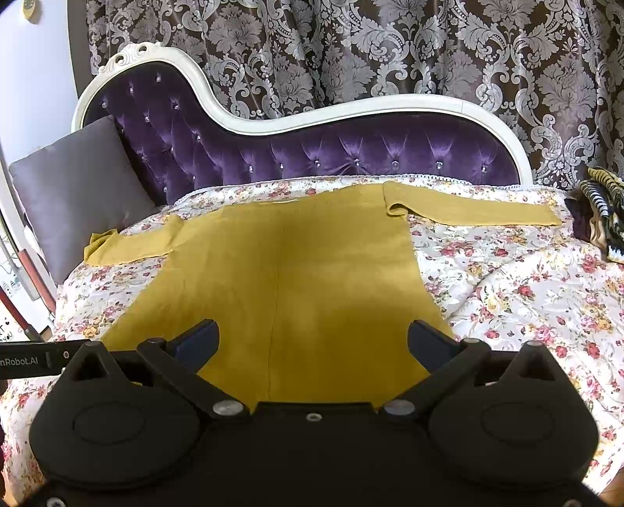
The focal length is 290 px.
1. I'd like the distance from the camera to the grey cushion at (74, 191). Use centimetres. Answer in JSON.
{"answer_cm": 52.8}
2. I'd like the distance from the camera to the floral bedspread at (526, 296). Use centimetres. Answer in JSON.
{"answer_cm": 28.2}
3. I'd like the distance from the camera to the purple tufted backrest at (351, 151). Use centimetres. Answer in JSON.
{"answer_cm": 62.2}
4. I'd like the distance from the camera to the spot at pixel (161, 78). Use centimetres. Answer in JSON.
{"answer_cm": 67.3}
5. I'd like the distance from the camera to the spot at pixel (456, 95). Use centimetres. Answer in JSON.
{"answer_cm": 51.8}
